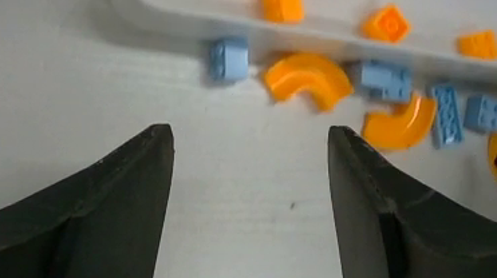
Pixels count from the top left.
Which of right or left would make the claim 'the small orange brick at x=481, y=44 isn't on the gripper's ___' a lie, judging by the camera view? right
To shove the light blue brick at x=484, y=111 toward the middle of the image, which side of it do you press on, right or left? right
